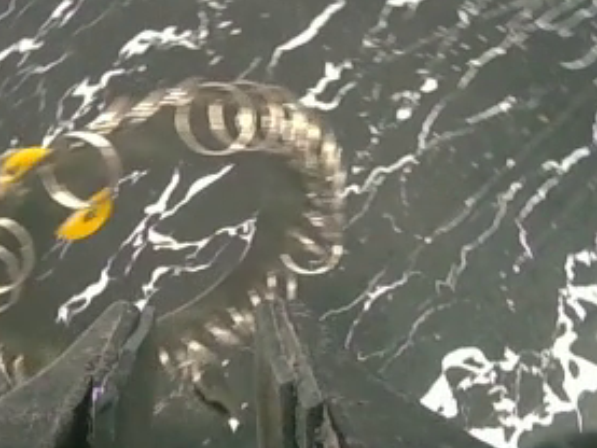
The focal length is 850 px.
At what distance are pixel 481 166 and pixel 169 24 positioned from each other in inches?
9.83

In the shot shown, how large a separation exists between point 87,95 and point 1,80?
8.9 centimetres

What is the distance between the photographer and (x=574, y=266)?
42.2 centimetres

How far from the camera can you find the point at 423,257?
0.451m

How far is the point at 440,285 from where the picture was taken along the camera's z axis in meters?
0.441

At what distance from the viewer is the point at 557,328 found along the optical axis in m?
0.413

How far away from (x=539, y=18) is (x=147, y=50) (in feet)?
0.850

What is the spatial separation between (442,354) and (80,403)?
349 mm

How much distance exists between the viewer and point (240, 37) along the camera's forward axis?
0.557 meters

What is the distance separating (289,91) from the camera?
52.5cm

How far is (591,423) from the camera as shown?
0.392 m

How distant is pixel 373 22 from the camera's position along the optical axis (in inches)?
20.61

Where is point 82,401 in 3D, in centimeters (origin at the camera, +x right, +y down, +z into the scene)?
(-2.4, 2.0, 9.4)

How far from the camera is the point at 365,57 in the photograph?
1.692ft

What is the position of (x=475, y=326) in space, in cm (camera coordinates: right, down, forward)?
(8.6, 5.0, 42.7)

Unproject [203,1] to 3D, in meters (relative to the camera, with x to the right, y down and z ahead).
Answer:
(-0.066, -0.155, 0.582)

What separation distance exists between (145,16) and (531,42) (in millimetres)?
270
